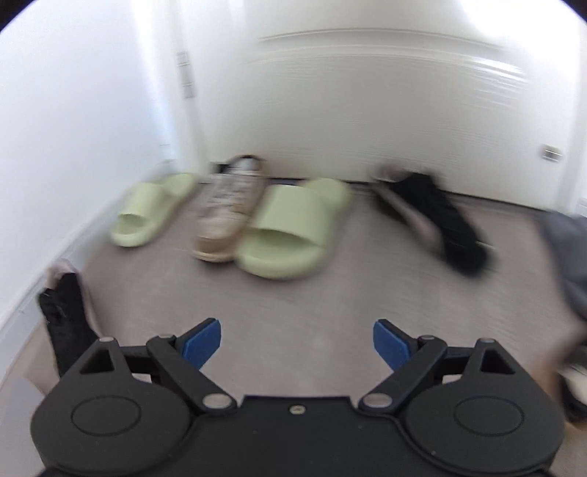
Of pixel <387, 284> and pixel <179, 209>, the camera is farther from pixel <179, 209>.
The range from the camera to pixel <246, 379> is 24 centimetres.
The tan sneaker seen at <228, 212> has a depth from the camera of 38 centimetres.
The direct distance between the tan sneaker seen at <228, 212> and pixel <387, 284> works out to 24 centimetres.
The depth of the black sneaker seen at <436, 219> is 33 centimetres.
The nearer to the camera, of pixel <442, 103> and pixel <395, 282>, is pixel <395, 282>.
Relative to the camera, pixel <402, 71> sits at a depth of 37 centimetres.
